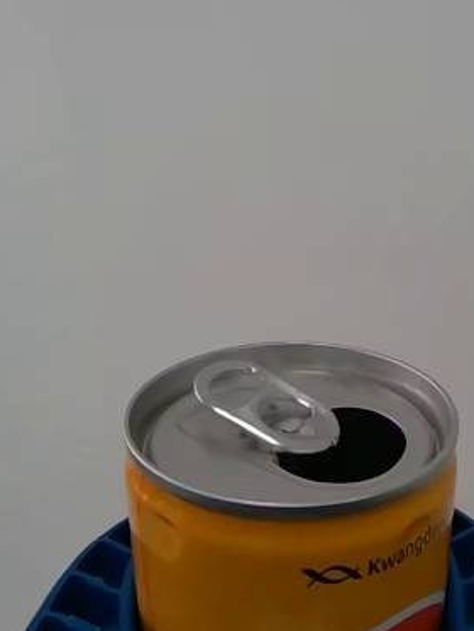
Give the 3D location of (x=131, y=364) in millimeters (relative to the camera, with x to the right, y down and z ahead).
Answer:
(-42, 20, 271)

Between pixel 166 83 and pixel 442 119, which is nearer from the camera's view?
pixel 442 119

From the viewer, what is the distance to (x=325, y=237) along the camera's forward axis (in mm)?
205

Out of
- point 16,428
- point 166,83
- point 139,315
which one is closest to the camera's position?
point 166,83

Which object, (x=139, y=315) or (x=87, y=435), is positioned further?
(x=87, y=435)

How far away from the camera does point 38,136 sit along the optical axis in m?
0.262

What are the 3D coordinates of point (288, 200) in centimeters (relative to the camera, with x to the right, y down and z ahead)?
(1.6, -3.6, 20.8)

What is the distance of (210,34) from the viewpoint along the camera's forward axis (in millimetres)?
207

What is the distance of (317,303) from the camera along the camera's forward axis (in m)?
0.213

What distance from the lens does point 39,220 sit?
0.904ft

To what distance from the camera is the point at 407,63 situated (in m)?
0.175

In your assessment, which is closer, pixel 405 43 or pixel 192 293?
pixel 405 43

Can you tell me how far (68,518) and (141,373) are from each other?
0.105 metres

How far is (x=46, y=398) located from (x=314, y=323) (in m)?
0.148

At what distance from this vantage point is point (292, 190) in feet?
0.678

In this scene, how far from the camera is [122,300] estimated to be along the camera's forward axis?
262 mm

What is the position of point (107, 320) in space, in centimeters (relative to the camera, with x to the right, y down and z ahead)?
(-5.1, 0.2, 27.0)

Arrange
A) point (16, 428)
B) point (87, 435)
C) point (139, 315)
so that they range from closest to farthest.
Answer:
point (139, 315) → point (87, 435) → point (16, 428)

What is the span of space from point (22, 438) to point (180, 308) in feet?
0.433

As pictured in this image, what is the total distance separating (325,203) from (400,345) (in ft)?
0.161

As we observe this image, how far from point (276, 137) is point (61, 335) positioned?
136mm

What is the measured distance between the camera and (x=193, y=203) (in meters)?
0.229

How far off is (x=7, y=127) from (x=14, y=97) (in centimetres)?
1.3
